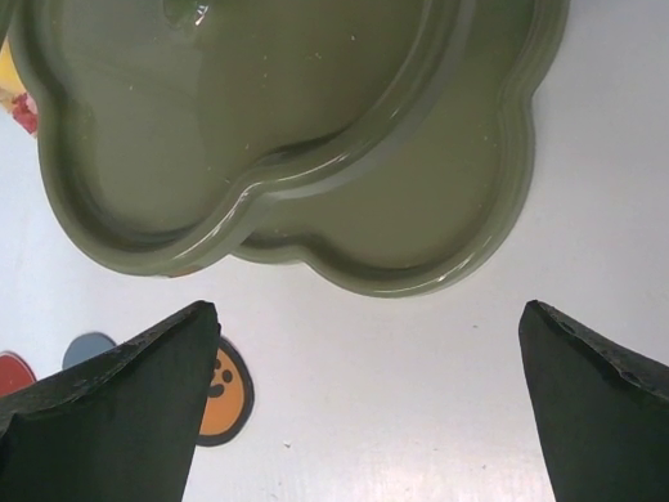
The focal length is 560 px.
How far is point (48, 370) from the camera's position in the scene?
0.50 meters

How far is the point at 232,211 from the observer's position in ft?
0.68

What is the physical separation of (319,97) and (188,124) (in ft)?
0.21

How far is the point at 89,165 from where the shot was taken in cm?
26.1

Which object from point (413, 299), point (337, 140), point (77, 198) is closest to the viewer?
point (337, 140)

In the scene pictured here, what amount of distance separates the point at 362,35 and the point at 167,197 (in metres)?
0.11

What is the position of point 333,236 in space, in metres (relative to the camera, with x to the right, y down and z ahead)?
(0.000, -0.009, 0.349)

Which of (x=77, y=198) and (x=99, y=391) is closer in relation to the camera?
(x=99, y=391)

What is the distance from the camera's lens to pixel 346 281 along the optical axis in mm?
337

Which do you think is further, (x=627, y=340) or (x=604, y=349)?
(x=627, y=340)

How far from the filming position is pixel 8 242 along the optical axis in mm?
537

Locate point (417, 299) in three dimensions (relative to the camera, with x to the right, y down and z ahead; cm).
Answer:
(4.9, 2.8, 32.5)

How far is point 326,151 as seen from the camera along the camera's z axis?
18.9cm

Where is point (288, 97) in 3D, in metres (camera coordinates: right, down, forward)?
(-0.017, -0.057, 0.208)

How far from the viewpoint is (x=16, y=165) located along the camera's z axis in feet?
1.75

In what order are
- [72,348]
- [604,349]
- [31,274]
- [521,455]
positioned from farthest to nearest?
[31,274] > [72,348] > [521,455] > [604,349]

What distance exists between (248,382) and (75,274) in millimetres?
202

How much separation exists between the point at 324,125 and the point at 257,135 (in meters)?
0.03

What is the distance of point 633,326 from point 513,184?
93mm

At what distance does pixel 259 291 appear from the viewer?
385 millimetres

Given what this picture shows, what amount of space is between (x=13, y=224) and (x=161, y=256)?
1.263ft

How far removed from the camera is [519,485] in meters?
0.29

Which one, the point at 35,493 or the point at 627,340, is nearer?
the point at 35,493
